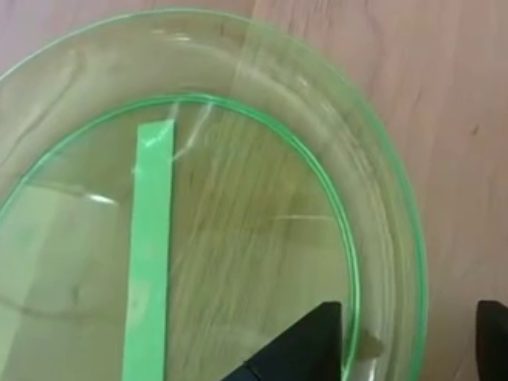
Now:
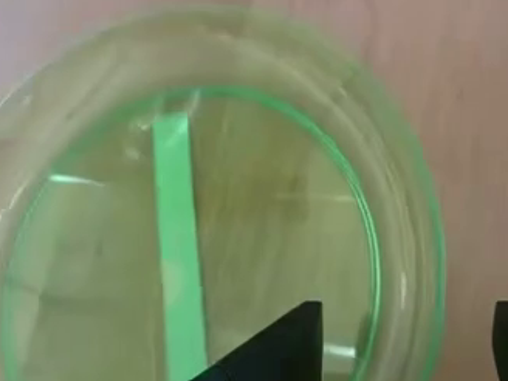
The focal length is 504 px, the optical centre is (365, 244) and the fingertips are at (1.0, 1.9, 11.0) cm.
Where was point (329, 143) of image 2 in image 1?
[318, 162]
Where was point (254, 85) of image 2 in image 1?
[243, 96]
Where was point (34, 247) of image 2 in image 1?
out of view
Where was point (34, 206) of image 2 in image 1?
[3, 212]
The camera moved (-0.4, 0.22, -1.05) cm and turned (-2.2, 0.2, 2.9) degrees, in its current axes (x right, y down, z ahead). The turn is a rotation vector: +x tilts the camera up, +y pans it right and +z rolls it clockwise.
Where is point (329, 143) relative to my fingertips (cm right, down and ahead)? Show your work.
Same point in image 1: (318, 162)
Lens distortion: small
Corrected for the turn = (318, 162) rotated by (2.2, -0.2, -2.9) degrees = (311, 145)
Disparity in x = 311 - 329 = -18 px
Pixels from centre = 311 - 365 = -54 px
Depth = (focal length · move right - pixels from centre · move ahead) / disparity = (504 · (-0.4) - (-54) · (-1.05)) / (-18) = (-201.6 - 56.7) / (-18) = -258.3 / (-18) = 14.4 cm
Right of the camera = (x - centre x) · depth / focal length = (329 - 365) · 14.4 / 504 = -1.0 cm
Down from the camera = (y - centre y) · depth / focal length = (143 - 244) · 14.4 / 504 = -2.9 cm
Offset = (right, down, depth) - fingertips = (-1.0, -2.9, 14.4) - (1.0, 1.9, 11.0) = (-2.0, -4.8, 3.4) cm
Would the fingertips close on that exact spot? no
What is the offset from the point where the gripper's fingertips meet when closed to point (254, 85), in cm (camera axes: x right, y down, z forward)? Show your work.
Same point in image 1: (243, 96)
Lens distortion: small
Corrected for the turn = (243, 96) rotated by (2.2, -0.2, -2.9) degrees = (232, 81)
Disparity in x = 232 - 254 = -22 px
Pixels from centre = 232 - 365 = -133 px
Depth = (focal length · move right - pixels from centre · move ahead) / disparity = (504 · (-0.4) - (-133) · (-1.05)) / (-22) = (-201.6 - 139.65) / (-22) = -341.25 / (-22) = 15.5 cm
Right of the camera = (x - centre x) · depth / focal length = (254 - 365) · 15.5 / 504 = -3.4 cm
Down from the camera = (y - centre y) · depth / focal length = (85 - 244) · 15.5 / 504 = -4.9 cm
Offset = (right, down, depth) - fingertips = (-3.4, -4.9, 15.5) - (1.0, 1.9, 11.0) = (-4.4, -6.8, 4.5) cm
Would the fingertips close on that exact spot? no
